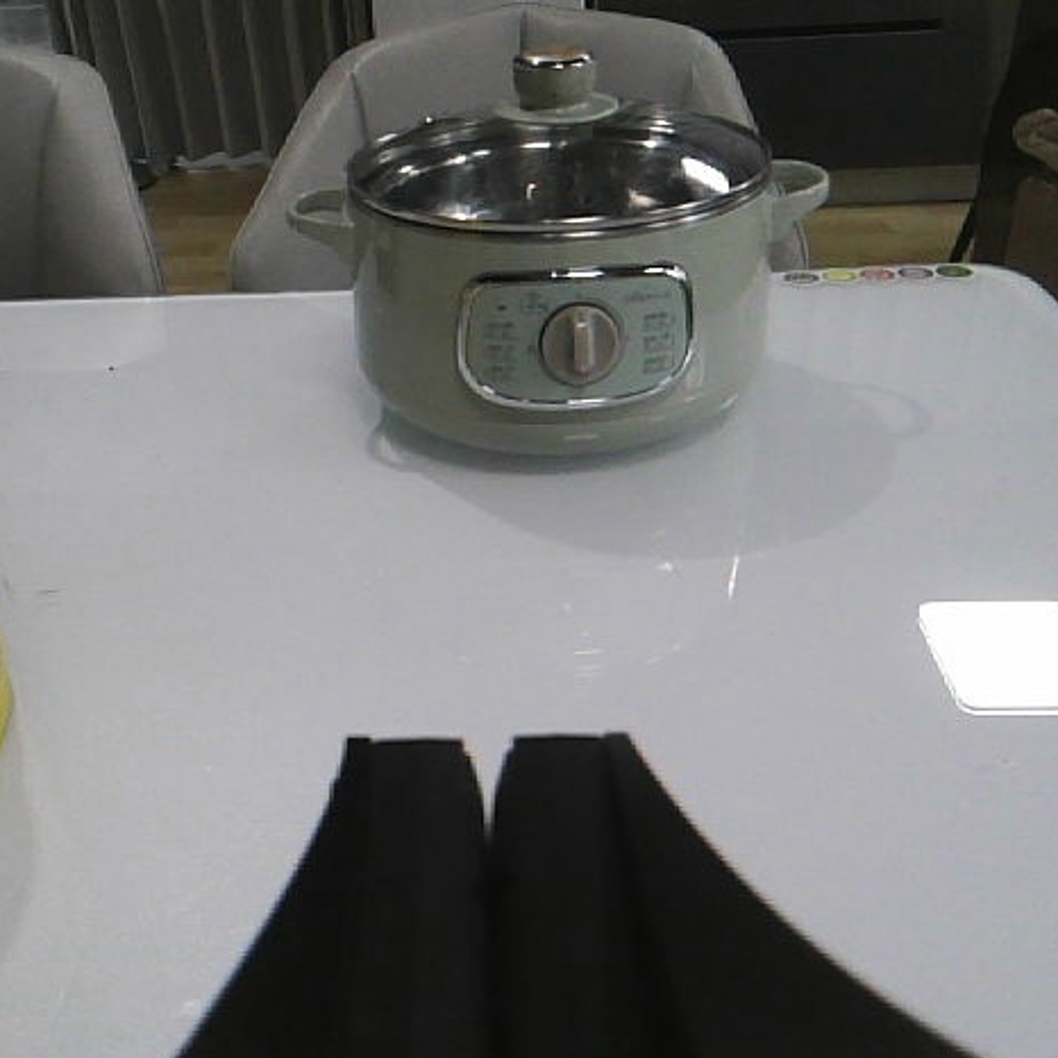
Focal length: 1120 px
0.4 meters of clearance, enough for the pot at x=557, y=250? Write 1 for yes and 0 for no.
1

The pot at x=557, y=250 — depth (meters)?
0.535 meters

